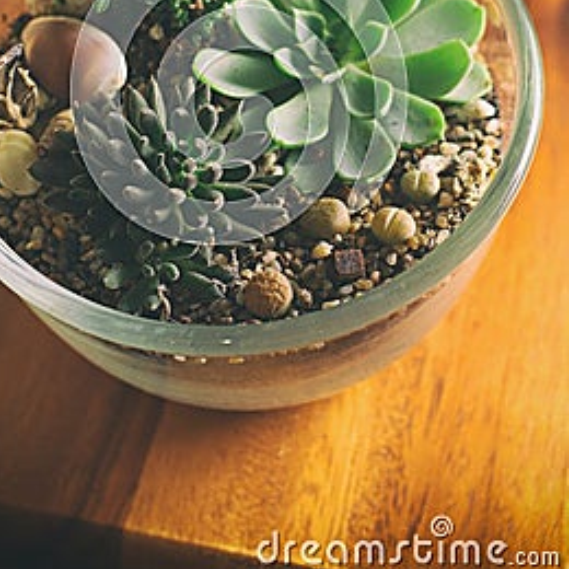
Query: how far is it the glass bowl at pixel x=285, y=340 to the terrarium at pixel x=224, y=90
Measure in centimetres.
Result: 7.9 cm
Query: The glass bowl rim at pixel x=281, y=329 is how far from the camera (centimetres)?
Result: 59.0 cm
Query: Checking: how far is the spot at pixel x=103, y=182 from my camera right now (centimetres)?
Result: 61.4 cm
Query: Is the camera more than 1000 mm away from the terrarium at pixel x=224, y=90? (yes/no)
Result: no
